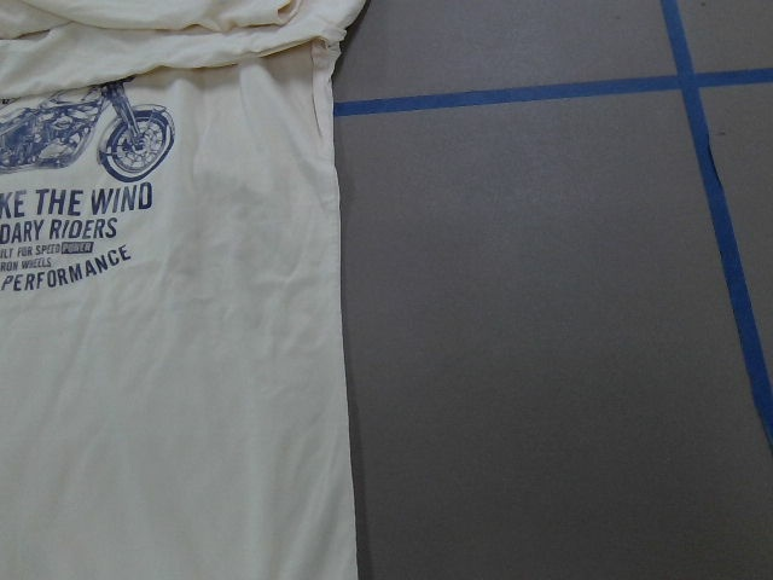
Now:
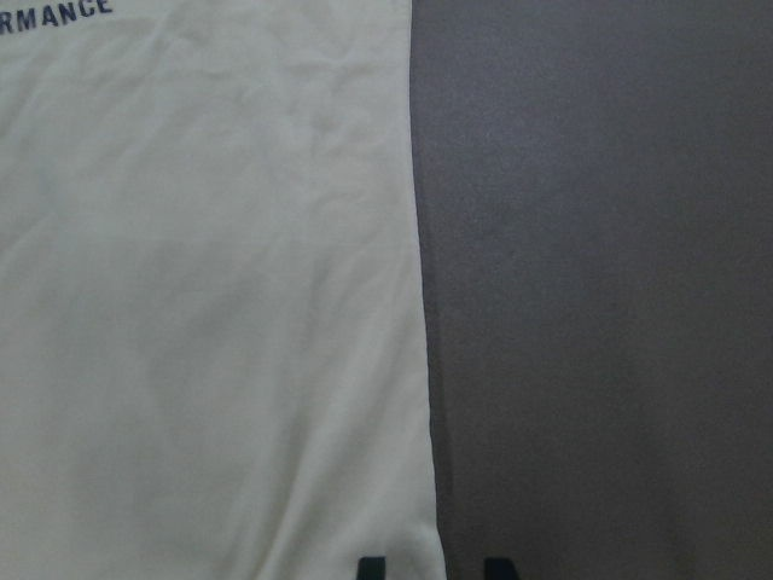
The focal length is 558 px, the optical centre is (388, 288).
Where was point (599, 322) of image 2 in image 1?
[476, 471]
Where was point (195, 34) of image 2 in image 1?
[188, 269]
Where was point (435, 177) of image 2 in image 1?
[360, 365]
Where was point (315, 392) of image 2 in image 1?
[281, 538]
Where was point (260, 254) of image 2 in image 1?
[241, 440]
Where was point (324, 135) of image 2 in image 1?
[281, 342]
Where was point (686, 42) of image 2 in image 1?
[557, 222]
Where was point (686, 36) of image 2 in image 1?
[557, 217]
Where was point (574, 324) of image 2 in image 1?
[458, 474]
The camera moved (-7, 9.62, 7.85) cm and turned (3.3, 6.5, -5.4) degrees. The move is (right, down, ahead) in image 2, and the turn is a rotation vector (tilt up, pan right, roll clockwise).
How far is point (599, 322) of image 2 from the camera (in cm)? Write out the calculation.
Match in image 1: (476, 471)
Lens distortion: small
Corrected for the turn = (476, 471) rotated by (-3.3, -6.5, 5.4) degrees = (394, 510)
Disparity in x = 394 - 599 = -205 px
Pixels from centre = 394 - 388 = 6 px
Depth = (focal length * move right - pixels from centre * move ahead) / disparity = (558 * (-7) - 6 * 7.85) / (-205) = (-3906 - 47.1) / (-205) = -3953.1 / (-205) = 19.3 cm
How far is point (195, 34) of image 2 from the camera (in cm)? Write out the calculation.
Match in image 1: (188, 269)
Lens distortion: small
Corrected for the turn = (188, 269) rotated by (-3.3, -6.5, 5.4) degrees = (115, 278)
Disparity in y = 278 - 34 = 244 px
Pixels from centre = 278 - 288 = -10 px
Depth = (focal length * move down - pixels from centre * move ahead) / disparity = (558 * 9.62 - (-10) * 7.85) / 244 = (5367.96 - (-78.5)) / 244 = 5446.46 / 244 = 22.3 cm
